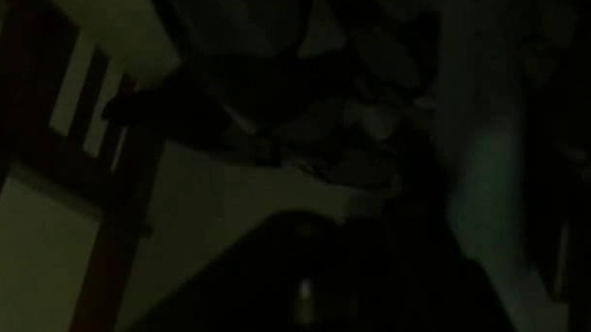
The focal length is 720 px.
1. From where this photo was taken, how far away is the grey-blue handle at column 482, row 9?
143 mm
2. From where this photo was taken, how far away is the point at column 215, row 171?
1239 mm
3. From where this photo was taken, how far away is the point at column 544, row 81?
674 mm
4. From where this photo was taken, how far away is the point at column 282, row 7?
502 mm
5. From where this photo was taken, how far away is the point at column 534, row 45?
607 mm
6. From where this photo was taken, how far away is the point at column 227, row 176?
1233 mm
